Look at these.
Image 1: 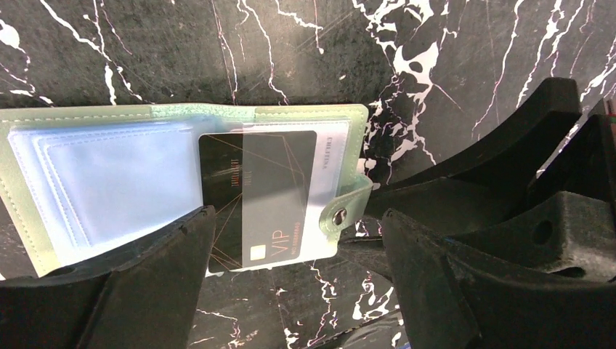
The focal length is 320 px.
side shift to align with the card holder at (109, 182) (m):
left by 0.08
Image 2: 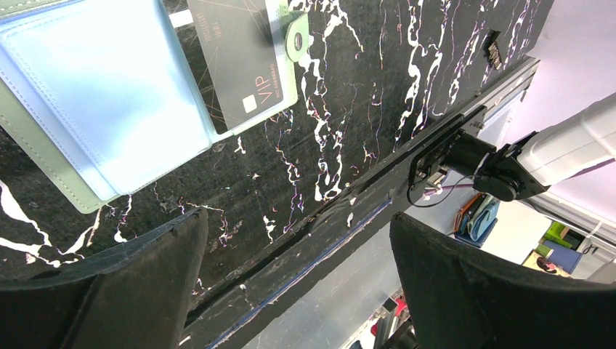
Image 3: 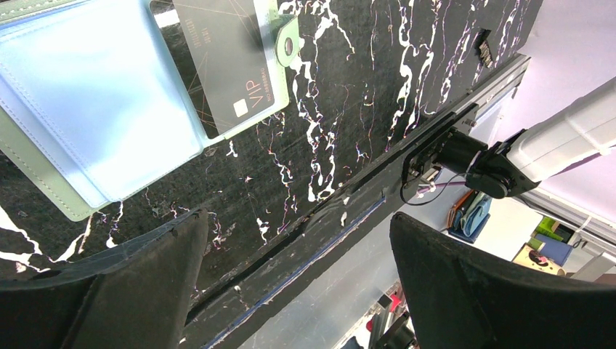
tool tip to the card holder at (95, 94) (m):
0.11
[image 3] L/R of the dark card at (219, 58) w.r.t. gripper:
left
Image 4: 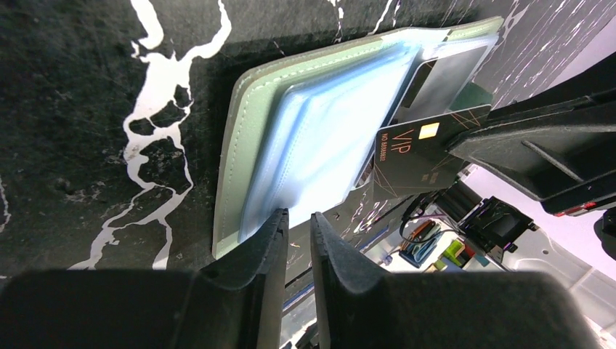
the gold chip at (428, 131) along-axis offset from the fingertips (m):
0.03
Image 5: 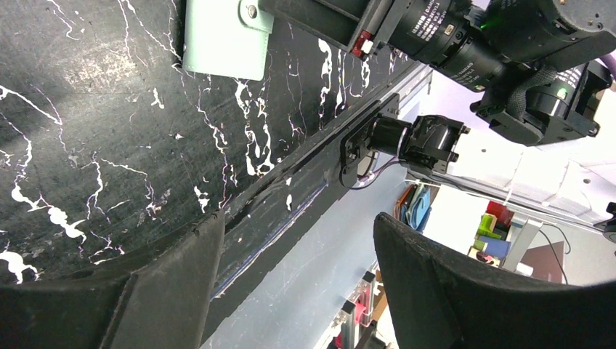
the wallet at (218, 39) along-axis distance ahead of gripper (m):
0.15
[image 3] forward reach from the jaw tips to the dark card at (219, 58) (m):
0.08
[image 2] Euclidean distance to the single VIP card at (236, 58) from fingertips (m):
0.10
